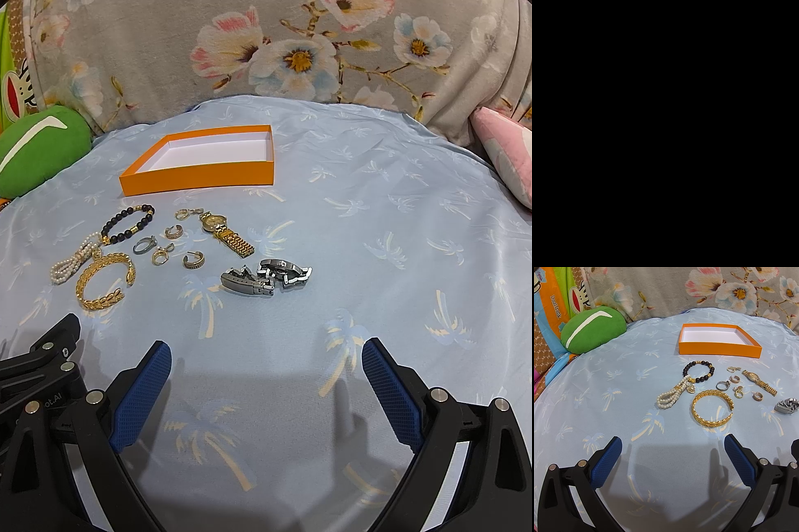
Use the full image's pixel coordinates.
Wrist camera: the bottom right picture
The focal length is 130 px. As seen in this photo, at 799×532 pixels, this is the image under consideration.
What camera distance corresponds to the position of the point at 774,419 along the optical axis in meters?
0.125

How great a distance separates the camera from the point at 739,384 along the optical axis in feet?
0.606

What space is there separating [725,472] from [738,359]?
0.242 meters

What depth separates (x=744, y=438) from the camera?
122mm

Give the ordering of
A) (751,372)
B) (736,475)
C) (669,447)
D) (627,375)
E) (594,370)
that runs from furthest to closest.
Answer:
(594,370), (627,375), (751,372), (669,447), (736,475)

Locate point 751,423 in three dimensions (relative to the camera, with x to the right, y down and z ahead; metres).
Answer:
(0.109, 0.031, 0.132)

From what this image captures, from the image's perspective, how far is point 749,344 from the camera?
0.282 m

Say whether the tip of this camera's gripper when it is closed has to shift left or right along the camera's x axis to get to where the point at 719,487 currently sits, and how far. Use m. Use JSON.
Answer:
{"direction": "right", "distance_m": 0.045}

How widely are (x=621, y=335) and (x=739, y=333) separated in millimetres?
488

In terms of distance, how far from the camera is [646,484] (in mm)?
106

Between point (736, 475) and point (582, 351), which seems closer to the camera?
point (736, 475)

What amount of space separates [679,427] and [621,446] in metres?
0.072

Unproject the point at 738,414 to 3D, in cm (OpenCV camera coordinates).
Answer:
(9.5, 2.0, 14.6)

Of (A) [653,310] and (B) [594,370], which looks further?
(A) [653,310]

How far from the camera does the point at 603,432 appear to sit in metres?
0.158

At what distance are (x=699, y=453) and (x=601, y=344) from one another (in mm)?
591

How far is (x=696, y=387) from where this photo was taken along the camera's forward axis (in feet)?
0.641

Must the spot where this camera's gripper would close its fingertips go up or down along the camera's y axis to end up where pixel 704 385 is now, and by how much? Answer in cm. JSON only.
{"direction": "up", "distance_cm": 5.7}

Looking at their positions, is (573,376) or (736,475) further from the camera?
(573,376)

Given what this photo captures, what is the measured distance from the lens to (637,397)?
199mm

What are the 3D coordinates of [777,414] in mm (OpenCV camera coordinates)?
(162, 23, 129)

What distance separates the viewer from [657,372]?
0.790ft

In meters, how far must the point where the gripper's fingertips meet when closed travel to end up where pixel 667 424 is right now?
0.025

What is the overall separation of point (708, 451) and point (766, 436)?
79 millimetres

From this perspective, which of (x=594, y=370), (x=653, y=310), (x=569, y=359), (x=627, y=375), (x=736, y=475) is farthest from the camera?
(x=653, y=310)

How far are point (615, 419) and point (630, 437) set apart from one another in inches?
1.70

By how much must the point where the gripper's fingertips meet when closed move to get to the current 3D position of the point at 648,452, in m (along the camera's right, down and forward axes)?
(-0.026, 0.025, 0.001)
